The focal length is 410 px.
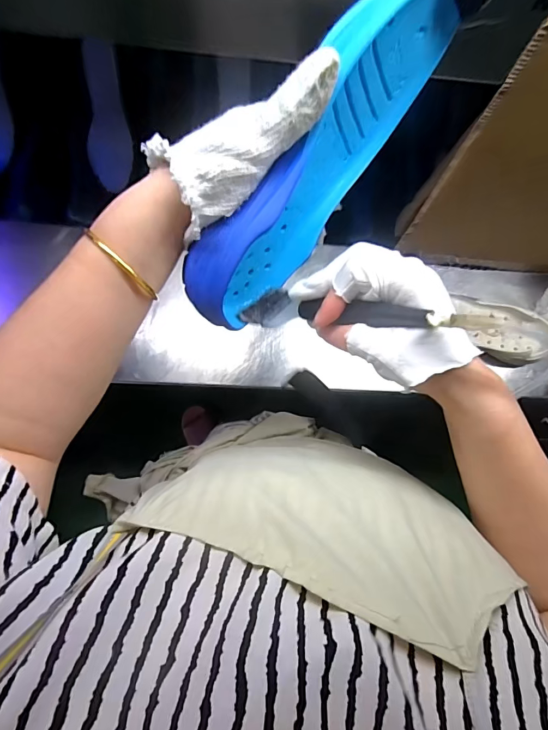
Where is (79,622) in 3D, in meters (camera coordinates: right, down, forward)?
(-0.079, 0.107, 0.166)

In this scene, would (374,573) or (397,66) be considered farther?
(397,66)

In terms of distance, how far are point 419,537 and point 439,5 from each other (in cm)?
32.1

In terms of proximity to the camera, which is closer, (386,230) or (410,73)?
(410,73)

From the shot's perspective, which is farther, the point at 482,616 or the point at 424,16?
the point at 424,16

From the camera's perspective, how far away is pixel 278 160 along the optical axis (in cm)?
25.9

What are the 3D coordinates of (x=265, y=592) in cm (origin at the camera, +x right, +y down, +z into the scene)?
(-0.3, 10.7, 18.4)

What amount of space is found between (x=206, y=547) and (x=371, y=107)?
11.99 inches

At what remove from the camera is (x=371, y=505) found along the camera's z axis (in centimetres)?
25.1

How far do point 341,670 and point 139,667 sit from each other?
0.082 m

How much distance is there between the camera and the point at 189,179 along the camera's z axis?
0.246 m

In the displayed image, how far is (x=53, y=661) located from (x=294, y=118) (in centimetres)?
28.3

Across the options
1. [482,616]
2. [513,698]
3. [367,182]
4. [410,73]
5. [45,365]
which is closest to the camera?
[513,698]

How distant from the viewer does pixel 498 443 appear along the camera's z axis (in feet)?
0.833

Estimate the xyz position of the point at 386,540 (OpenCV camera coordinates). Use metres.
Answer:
(0.067, 0.103, 0.229)

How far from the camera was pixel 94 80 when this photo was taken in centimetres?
66.6

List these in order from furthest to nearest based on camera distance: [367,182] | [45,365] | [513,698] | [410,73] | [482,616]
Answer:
[367,182], [410,73], [45,365], [482,616], [513,698]

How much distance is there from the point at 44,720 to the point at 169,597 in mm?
58

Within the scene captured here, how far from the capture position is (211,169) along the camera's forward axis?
9.55 inches

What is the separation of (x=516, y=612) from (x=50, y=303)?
314 mm

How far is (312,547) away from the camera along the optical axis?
212 millimetres

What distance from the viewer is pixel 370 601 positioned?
0.193 m

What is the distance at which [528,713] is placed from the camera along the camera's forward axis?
16.3cm
